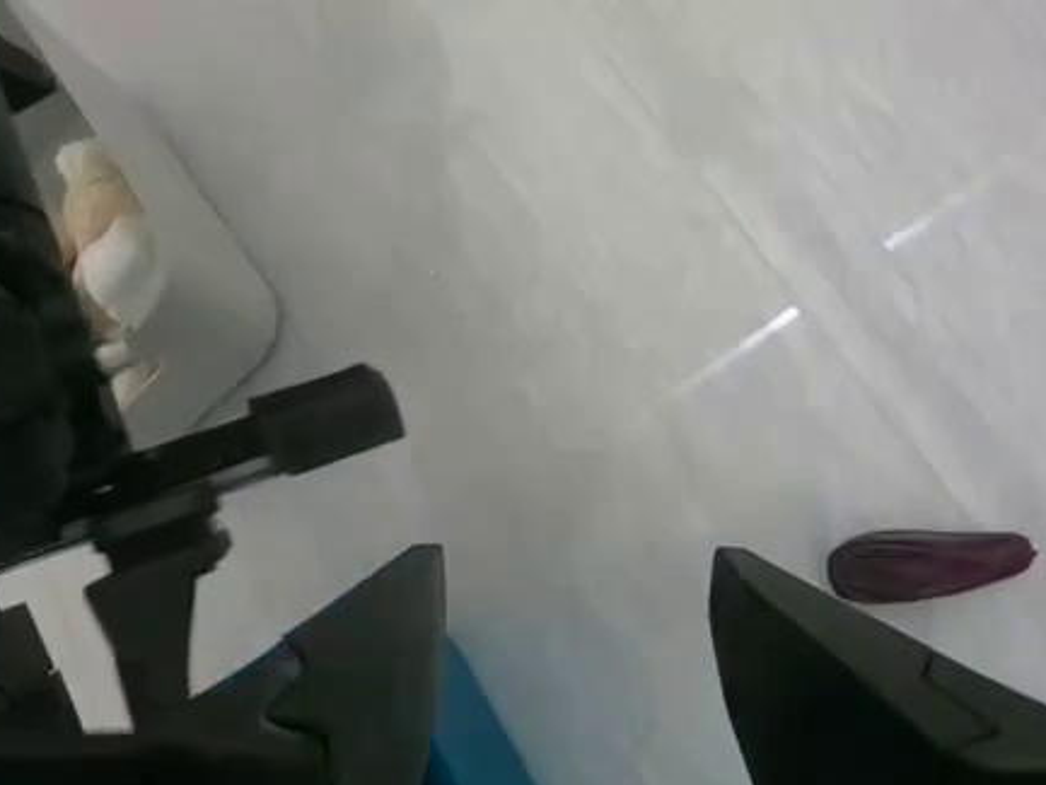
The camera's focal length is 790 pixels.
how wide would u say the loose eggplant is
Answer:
0.8 inches
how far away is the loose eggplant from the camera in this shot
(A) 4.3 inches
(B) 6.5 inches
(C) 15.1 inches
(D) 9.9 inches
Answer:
(D)
